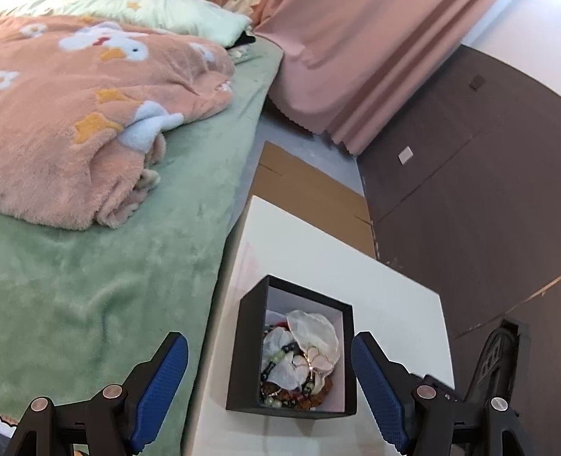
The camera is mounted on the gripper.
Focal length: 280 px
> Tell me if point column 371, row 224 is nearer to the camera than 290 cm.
yes
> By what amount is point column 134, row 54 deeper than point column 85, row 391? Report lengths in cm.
It's 18.3 cm farther away.
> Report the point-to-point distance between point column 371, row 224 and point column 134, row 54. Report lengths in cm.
Straight line: 134.5 cm.
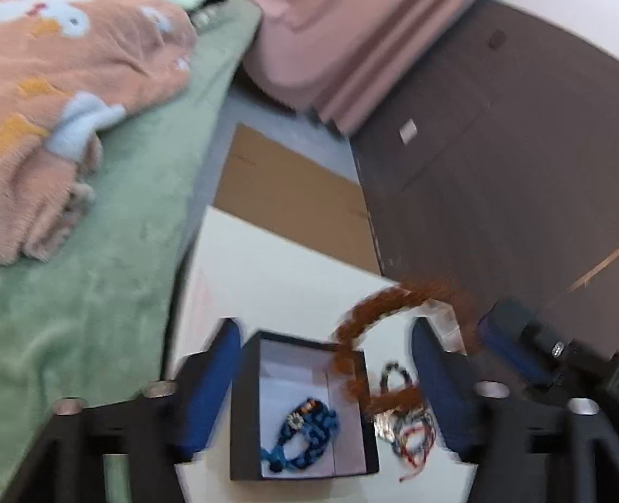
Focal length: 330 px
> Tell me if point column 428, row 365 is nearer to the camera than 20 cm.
yes
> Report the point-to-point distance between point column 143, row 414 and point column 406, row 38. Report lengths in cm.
Straight line: 174.1 cm.
